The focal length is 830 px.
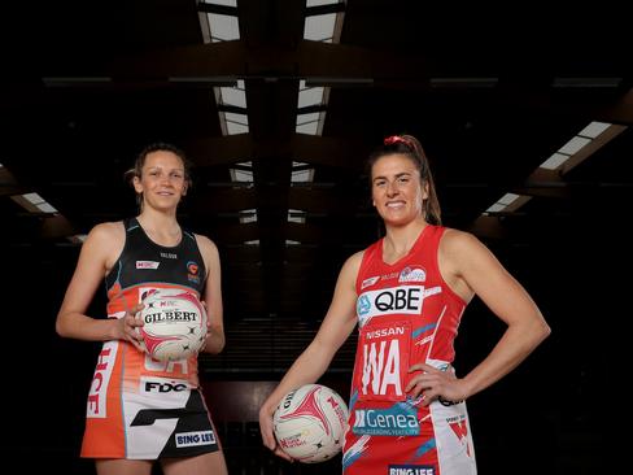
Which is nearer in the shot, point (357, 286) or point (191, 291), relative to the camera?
point (357, 286)

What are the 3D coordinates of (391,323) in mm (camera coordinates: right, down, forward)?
(194, 225, 2176)

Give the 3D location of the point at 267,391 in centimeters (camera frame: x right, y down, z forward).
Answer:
(-113, 357, 1925)

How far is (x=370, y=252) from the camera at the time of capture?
248cm

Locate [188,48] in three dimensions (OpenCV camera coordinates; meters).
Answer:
(-1.69, -2.50, 10.95)

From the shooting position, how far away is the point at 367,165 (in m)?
2.52

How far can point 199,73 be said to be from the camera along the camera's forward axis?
10.9 meters

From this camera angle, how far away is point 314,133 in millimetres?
15290

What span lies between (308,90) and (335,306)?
34.7ft

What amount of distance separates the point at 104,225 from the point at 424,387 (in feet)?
4.46

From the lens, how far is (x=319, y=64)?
10798 mm

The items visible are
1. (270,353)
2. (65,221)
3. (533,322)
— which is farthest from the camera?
(270,353)

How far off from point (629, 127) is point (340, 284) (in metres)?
11.5

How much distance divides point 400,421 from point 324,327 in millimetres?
552

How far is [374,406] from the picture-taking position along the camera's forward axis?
2.14m

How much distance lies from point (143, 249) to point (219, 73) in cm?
825

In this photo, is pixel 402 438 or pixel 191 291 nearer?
pixel 402 438

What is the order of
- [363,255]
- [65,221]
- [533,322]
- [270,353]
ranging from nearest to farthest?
[533,322], [363,255], [65,221], [270,353]

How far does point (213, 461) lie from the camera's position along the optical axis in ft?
9.19

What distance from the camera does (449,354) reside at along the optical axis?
7.16 ft

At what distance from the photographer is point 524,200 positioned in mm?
18757

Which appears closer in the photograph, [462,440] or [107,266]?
[462,440]

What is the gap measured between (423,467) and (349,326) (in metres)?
0.65
